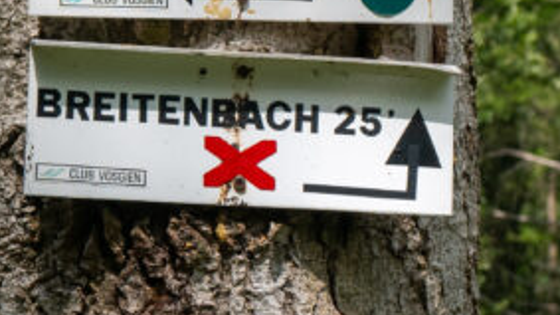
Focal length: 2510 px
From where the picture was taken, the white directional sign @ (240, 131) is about 1.46 m away.
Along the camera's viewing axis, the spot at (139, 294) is 1.43 m out.
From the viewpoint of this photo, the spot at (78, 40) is 1.47 m away.
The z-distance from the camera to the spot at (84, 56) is 1.46 m.
